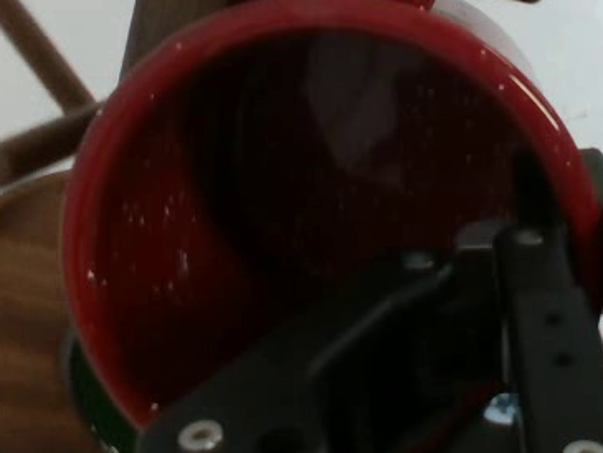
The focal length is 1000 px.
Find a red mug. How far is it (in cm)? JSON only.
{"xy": [306, 134], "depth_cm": 23.6}
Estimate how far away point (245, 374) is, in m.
0.122
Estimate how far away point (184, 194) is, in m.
0.219
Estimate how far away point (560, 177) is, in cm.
16.7
